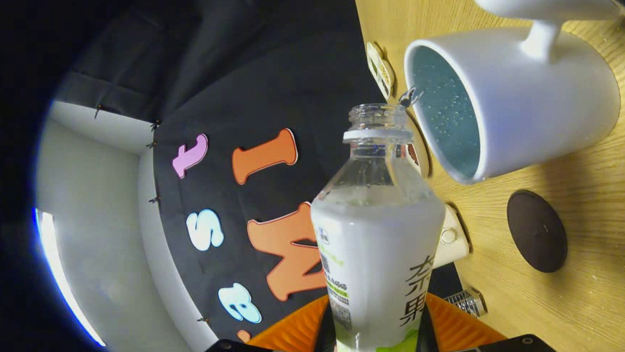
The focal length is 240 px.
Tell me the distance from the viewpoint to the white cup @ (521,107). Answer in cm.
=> About 5.5 centimeters.
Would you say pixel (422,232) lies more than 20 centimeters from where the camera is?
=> Nope.
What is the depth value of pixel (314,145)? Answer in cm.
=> About 82.5 centimeters.
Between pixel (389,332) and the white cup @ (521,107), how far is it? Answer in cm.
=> About 12.9 centimeters.
